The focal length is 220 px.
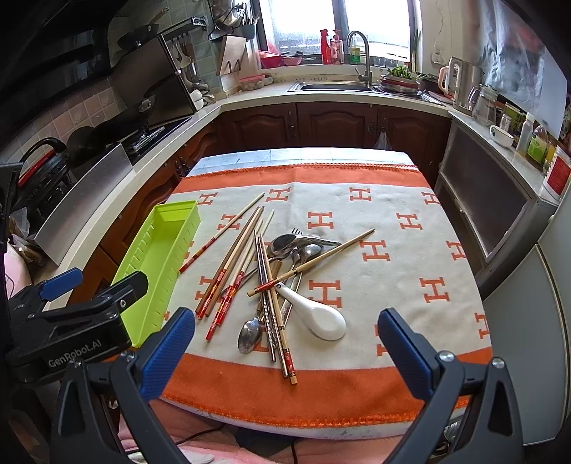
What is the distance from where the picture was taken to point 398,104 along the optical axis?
2.333 ft

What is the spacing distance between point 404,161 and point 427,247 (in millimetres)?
323

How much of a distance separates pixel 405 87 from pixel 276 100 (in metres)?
0.666

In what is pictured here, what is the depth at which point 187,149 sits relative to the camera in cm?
68.1

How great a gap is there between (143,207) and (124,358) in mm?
583

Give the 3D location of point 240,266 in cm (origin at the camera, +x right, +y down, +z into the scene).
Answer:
(-7.2, 3.3, 34.0)

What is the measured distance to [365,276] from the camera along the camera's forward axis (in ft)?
1.016

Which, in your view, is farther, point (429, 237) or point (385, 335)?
point (429, 237)

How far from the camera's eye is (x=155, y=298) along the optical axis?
0.275 meters

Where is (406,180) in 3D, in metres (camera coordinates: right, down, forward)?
(0.291, -0.158, 0.455)

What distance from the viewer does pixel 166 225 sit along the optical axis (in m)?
0.438

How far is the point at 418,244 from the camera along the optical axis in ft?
1.094

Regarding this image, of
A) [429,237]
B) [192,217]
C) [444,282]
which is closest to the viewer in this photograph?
[444,282]

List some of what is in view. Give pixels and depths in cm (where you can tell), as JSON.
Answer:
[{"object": "sink", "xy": [332, 86]}, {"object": "white soup spoon", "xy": [318, 314], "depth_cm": 26.0}, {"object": "single metal spoon", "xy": [250, 336], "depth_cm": 26.2}, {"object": "kitchen counter", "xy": [250, 95], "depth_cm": 89.4}]

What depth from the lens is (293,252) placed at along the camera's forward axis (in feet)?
1.127

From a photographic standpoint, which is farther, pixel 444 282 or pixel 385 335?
pixel 444 282

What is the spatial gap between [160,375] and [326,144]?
41.14 inches

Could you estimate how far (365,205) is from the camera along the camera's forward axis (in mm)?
409
